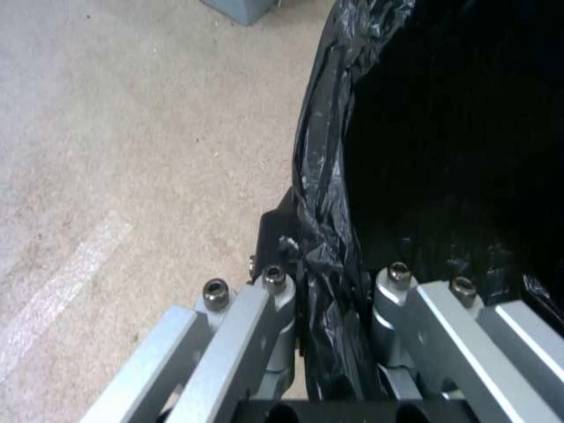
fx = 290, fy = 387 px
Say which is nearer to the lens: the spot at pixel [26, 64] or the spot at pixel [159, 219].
the spot at pixel [159, 219]
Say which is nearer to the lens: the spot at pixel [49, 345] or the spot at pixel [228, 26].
the spot at pixel [49, 345]
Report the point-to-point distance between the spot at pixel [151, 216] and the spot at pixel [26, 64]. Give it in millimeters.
roughly 330 millimetres
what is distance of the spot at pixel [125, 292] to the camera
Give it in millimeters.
roughly 299 millimetres
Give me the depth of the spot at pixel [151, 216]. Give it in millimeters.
roughly 326 millimetres
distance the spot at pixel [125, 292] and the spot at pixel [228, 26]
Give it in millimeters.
roughly 309 millimetres
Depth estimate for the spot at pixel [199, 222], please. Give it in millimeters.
roughly 317 millimetres
